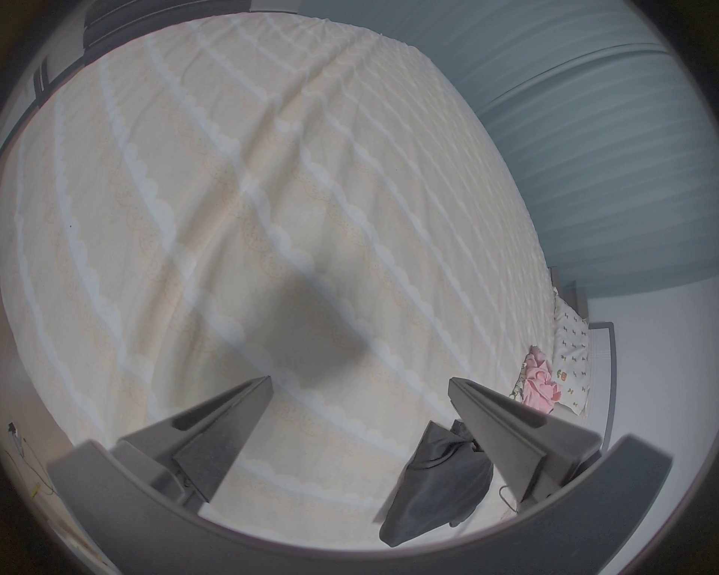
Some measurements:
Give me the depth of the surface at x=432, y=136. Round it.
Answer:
around 13 in
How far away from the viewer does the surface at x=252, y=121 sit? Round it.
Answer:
around 5 in
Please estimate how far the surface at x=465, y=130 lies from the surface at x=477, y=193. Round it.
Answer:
around 12 in
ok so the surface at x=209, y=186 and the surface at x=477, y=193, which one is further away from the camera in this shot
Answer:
the surface at x=477, y=193
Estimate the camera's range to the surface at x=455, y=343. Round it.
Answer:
around 10 in
